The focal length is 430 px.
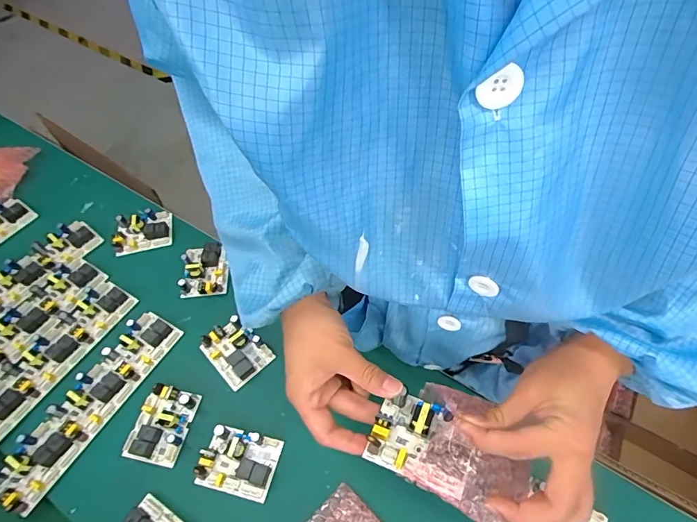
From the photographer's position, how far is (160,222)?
687 millimetres

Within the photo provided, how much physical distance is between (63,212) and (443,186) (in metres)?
0.700

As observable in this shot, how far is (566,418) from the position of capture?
29.6 centimetres

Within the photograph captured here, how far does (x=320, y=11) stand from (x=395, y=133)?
7.7cm

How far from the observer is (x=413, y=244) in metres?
0.281

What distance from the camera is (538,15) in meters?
0.144

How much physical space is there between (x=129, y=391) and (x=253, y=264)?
0.279 m

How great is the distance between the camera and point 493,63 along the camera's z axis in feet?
0.530

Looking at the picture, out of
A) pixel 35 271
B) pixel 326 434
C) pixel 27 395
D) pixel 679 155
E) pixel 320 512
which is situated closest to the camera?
pixel 679 155

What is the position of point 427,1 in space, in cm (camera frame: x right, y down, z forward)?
(3.5, -11.4, 18.8)

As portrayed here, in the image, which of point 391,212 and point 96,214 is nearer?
point 391,212

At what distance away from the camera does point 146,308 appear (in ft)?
1.996

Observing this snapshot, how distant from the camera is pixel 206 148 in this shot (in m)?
0.417

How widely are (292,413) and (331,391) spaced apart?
0.165m

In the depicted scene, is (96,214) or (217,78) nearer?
(217,78)

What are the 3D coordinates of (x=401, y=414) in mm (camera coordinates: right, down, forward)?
(45, 129, 362)

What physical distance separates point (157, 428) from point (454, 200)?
44.7cm

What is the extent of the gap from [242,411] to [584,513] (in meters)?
0.371

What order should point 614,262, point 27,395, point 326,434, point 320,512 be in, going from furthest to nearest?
1. point 27,395
2. point 320,512
3. point 326,434
4. point 614,262

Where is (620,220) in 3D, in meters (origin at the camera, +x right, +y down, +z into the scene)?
(0.149, -0.022, 0.228)

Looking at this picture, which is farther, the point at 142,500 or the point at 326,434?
the point at 142,500

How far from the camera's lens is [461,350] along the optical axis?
40.5cm

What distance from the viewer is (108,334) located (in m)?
0.592
